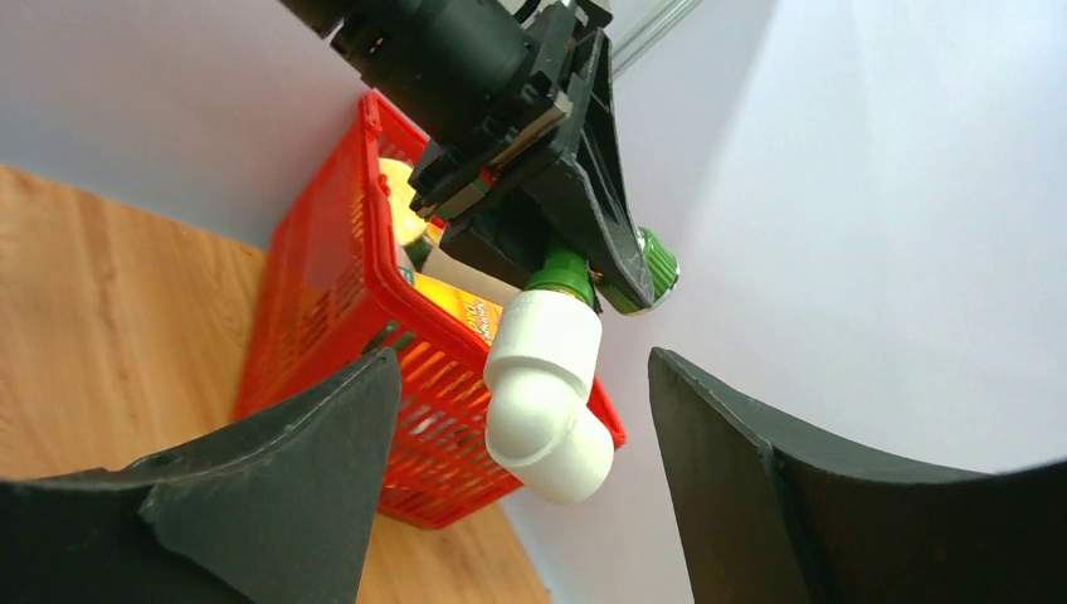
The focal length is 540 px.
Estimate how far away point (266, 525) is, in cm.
7.7
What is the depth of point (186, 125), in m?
0.588
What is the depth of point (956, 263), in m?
0.604
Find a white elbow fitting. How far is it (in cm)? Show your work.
Position in the image: (550, 443)
Edges: (546, 291), (551, 499)
Size in pixels = √((551 − 546)² + (499 − 291)²) = 208 px
True size ≈ 6.8 cm
Distance from the camera = focal length × true size / size in pixels = 540 × 6.8 / 208 = 17.7 cm
